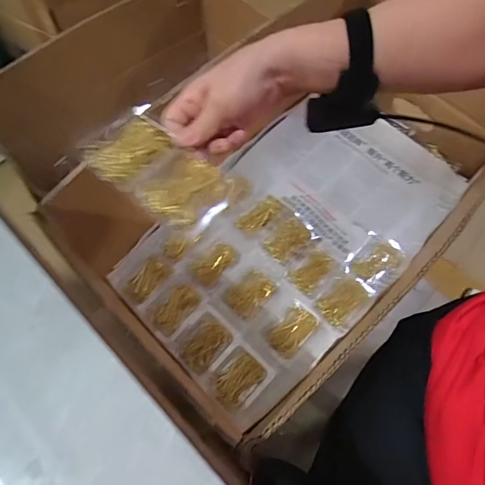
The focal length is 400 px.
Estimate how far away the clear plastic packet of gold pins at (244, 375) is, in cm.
56.2
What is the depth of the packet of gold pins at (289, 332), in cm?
57.4
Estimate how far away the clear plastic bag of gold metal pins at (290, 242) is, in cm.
65.5
